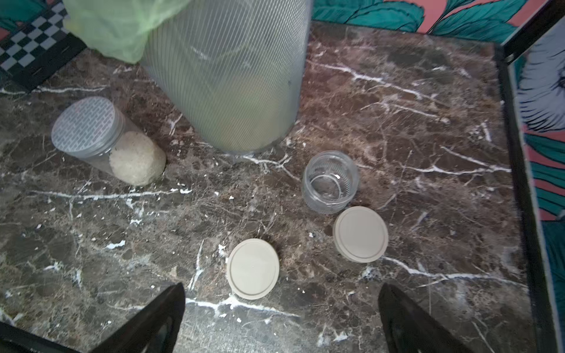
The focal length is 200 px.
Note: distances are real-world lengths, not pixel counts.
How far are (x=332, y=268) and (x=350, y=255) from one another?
0.036 m

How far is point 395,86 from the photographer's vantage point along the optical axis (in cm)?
41.3

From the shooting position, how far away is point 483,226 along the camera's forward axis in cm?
31.7

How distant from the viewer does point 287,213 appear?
0.337 meters

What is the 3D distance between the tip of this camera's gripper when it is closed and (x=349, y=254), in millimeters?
228

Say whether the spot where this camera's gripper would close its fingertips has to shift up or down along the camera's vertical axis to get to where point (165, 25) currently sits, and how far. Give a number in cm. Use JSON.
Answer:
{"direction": "up", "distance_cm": 16.4}

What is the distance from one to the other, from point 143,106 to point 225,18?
1.206 ft

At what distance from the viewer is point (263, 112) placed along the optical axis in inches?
10.97

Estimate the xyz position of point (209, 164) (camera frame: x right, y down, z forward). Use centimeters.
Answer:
(-13.2, -2.9, 37.2)

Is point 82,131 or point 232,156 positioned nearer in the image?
point 82,131

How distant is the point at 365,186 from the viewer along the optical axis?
0.347m

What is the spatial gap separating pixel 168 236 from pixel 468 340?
1.521 ft

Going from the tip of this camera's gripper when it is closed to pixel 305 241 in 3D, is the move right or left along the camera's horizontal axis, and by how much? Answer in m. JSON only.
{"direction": "right", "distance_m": 0.041}

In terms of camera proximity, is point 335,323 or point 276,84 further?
point 335,323

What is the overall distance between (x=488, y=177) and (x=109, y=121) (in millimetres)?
598

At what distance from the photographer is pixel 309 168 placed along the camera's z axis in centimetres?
30.4

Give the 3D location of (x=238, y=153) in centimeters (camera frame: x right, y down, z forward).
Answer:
(-7.6, -4.8, 36.6)

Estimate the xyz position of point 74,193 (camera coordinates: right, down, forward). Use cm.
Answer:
(-37.8, 2.1, 36.3)

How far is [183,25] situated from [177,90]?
0.085m

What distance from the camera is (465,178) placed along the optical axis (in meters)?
0.344

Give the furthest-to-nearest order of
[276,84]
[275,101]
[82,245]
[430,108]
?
[430,108]
[82,245]
[275,101]
[276,84]

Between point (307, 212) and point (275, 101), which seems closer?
point (275, 101)

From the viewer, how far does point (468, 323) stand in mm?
276

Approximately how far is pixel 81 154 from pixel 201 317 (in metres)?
0.263

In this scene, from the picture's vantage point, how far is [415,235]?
31.7 cm

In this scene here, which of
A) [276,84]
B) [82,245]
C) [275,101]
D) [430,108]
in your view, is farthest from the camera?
[430,108]

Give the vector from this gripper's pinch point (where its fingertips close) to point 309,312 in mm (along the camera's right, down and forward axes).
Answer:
(43, 127, 193)
